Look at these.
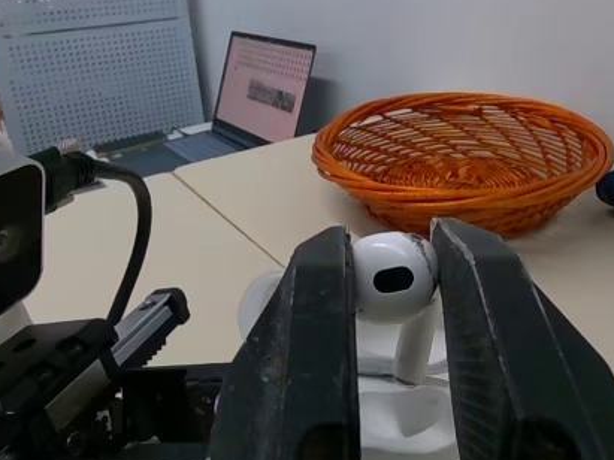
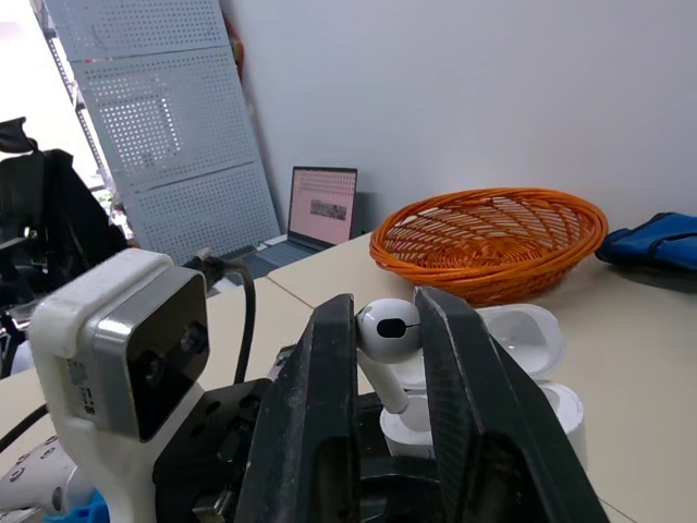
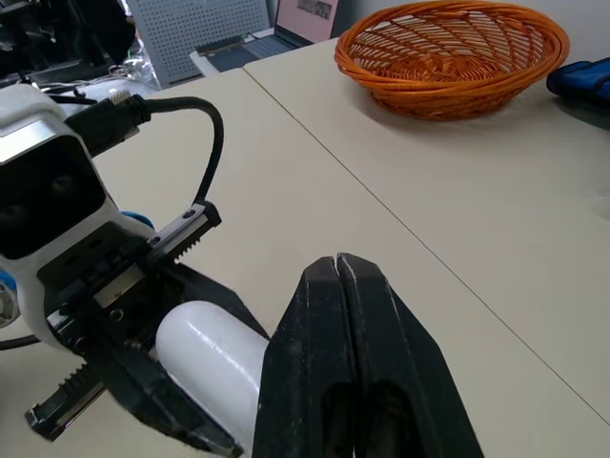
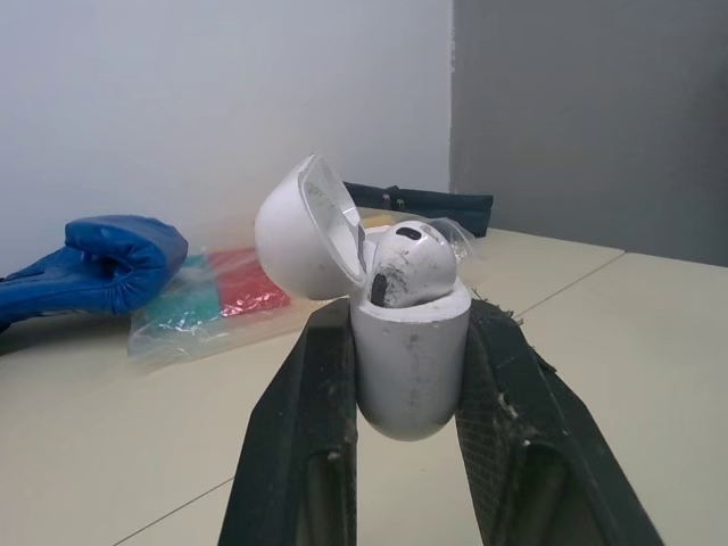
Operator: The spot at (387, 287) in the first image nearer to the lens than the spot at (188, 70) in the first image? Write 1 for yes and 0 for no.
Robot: 1
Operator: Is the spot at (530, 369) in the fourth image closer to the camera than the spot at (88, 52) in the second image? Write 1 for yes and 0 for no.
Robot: 1
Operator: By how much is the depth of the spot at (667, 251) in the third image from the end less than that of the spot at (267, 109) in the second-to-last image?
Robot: 11.1 cm
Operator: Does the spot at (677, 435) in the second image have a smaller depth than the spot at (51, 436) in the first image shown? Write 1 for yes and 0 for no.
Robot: 0
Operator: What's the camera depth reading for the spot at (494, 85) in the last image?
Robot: About 83.2 cm
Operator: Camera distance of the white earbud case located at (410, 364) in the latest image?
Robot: About 7.1 cm
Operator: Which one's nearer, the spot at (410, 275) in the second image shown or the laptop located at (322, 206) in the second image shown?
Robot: The spot at (410, 275) in the second image shown
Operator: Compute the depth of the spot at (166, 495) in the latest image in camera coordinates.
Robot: About 23.8 cm
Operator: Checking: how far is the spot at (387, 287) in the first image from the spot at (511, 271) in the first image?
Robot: About 2.3 cm
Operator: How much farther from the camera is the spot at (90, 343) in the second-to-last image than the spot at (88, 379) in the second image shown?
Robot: 2.6 cm
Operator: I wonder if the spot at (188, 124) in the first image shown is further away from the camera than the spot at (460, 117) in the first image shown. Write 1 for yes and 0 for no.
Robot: 1
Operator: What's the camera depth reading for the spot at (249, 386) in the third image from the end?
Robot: About 14.9 cm
